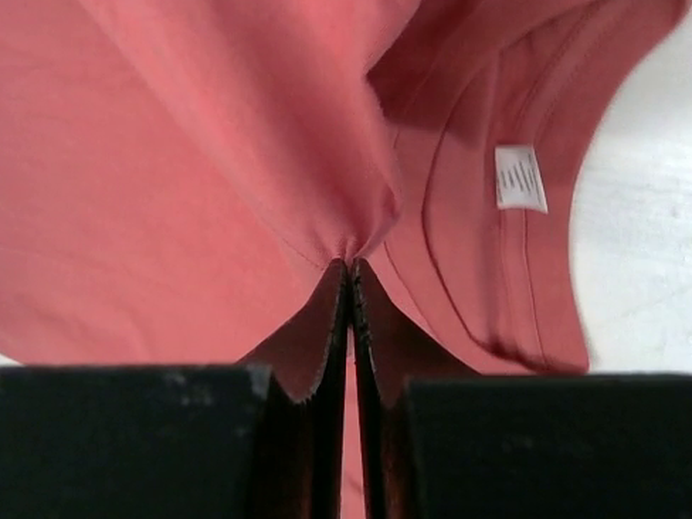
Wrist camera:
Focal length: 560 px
### Would the small white label be too wide for fingers opened to 4 cm?
No.

### Which way must the small white label move to be centred horizontally in the photo, right or left?
left

